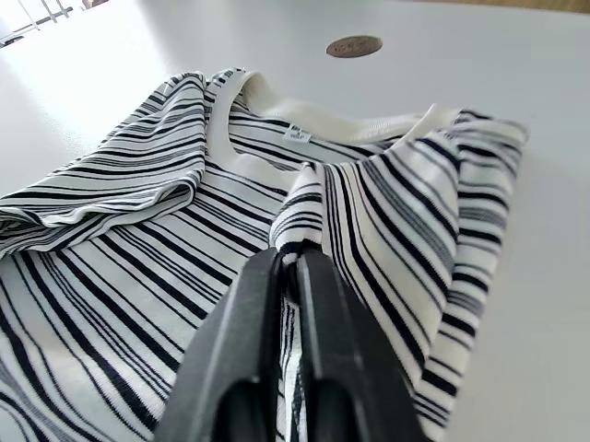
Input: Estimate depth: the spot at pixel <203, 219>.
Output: ~16.3 centimeters
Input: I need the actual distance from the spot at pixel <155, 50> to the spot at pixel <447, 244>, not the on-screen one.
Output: ~43.4 centimeters
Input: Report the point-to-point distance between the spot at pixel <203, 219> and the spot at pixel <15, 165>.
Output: ~21.4 centimeters
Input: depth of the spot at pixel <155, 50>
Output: ~37.1 centimeters
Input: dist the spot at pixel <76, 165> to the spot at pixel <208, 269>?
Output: ~13.7 centimeters
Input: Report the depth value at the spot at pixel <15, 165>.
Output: ~24.2 centimeters
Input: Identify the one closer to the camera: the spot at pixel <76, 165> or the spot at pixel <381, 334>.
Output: The spot at pixel <381, 334>
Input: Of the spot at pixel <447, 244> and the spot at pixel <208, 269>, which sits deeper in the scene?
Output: The spot at pixel <208, 269>
